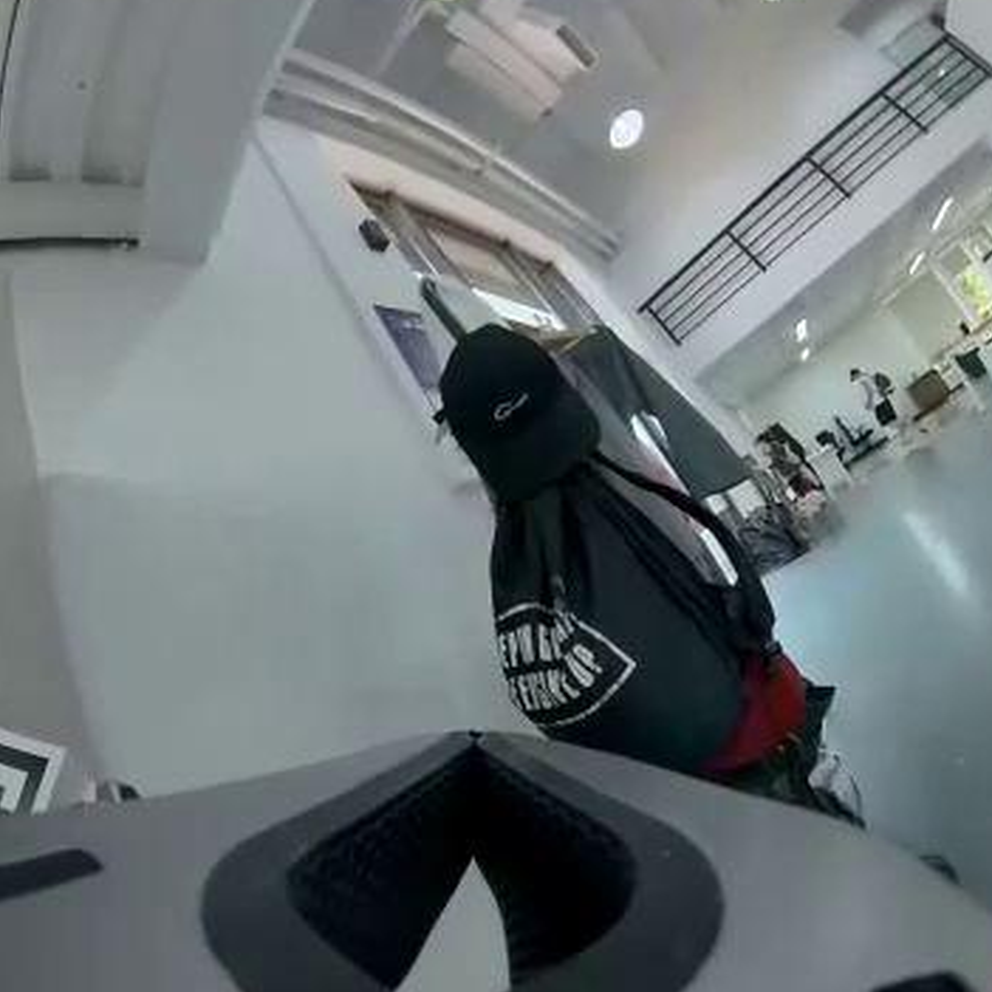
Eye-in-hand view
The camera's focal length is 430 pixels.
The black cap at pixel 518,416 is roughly 16 centimeters across.
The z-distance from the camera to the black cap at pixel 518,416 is 53 centimeters.
